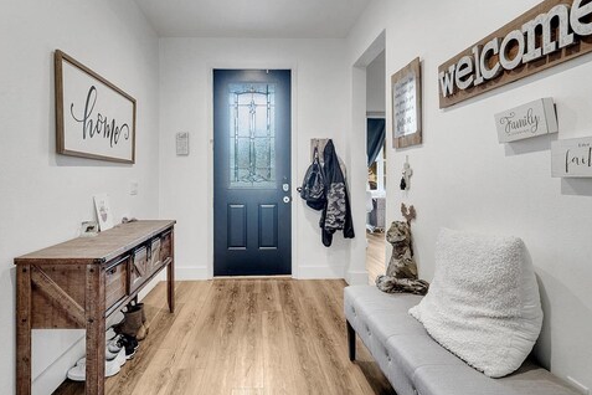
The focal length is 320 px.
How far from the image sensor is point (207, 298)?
303cm

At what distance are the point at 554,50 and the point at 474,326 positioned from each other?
3.27 ft

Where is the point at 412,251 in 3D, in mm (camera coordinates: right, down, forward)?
(736, 337, 2208)

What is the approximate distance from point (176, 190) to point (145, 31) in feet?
5.39

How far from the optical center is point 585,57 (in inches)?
42.1

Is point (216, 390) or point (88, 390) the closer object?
point (88, 390)

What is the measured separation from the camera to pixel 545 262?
127cm

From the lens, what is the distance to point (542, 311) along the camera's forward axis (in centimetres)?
130

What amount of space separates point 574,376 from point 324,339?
1.42 metres

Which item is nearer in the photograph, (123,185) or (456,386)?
(456,386)

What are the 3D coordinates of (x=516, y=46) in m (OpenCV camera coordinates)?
(0.86, -0.60, 1.32)

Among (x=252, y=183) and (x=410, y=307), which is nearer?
(x=410, y=307)

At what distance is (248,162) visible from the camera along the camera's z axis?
3.56 metres

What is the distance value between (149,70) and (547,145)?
10.4 feet

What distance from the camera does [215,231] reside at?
357 cm

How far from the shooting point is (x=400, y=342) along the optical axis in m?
1.42

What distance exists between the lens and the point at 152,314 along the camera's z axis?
2646 mm

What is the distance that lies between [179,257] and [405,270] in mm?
2429

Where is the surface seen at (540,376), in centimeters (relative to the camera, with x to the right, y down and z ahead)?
(81, 59, 123)

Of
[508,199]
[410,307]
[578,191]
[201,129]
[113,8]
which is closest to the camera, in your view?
[578,191]

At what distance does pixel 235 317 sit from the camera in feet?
8.71

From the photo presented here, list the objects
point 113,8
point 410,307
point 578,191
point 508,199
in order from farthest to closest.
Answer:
point 113,8 > point 410,307 > point 508,199 > point 578,191

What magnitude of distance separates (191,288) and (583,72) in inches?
127
